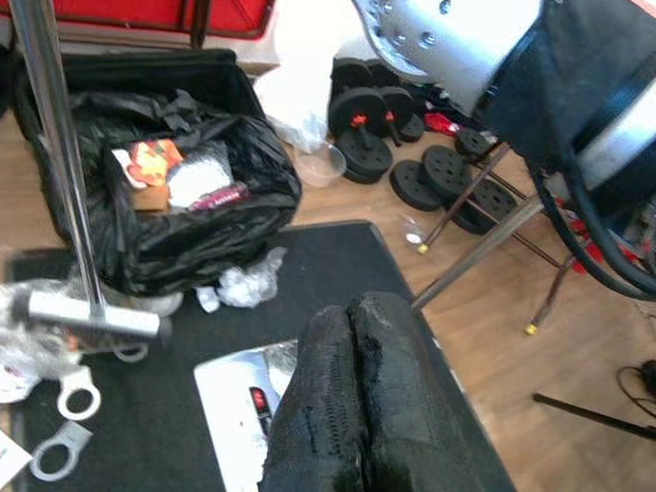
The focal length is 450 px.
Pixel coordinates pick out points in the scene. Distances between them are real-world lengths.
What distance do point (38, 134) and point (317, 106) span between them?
2.620 feet

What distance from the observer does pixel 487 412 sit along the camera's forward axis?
1.176 m

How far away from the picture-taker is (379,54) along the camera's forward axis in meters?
0.217

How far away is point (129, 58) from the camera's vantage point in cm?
92.0

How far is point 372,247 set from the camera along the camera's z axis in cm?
131.2

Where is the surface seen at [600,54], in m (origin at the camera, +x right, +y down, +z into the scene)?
(0.101, -0.071, 0.163)

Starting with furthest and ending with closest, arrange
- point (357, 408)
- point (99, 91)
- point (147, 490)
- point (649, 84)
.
point (99, 91) > point (147, 490) > point (649, 84) > point (357, 408)

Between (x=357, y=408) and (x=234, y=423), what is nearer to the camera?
(x=357, y=408)

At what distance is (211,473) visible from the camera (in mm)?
807

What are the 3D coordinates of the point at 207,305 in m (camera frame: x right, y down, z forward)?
(-0.264, 0.130, 0.980)

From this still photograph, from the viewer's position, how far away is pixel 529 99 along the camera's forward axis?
17.9 centimetres

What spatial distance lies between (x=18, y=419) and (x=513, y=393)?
1.169 meters

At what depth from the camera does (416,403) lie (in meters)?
0.064

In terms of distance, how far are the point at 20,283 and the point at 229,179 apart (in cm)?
47.7

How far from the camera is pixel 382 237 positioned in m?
1.361

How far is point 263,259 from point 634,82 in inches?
38.05

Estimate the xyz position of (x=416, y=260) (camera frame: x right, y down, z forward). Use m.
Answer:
(0.274, 0.043, 1.356)

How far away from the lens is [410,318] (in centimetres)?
8.5

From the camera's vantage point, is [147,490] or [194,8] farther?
[194,8]

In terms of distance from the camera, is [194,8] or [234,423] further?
[194,8]

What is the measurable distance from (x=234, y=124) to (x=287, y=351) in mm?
527

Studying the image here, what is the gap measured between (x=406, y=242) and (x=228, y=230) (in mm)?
630

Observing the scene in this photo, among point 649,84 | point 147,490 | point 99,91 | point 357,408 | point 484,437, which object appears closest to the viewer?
point 357,408
